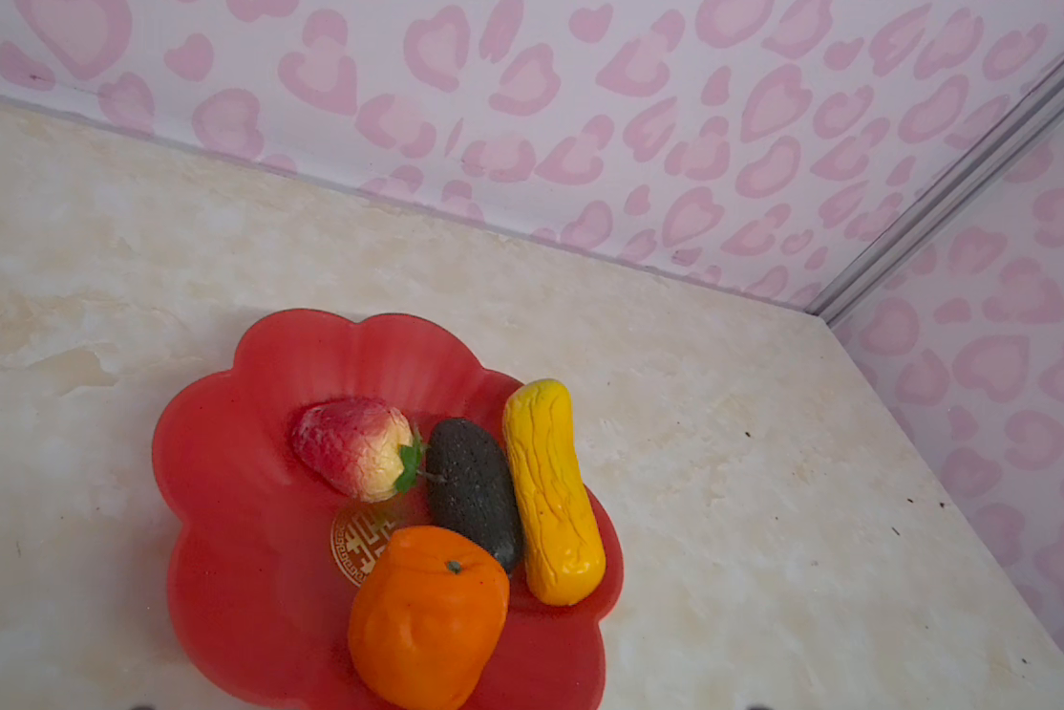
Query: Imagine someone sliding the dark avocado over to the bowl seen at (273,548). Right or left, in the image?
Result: Left.
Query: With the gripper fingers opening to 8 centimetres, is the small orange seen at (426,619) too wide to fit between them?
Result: No.
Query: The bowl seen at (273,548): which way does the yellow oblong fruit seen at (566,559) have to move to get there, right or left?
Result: Left.
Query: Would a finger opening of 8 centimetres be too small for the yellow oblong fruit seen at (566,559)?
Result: No.
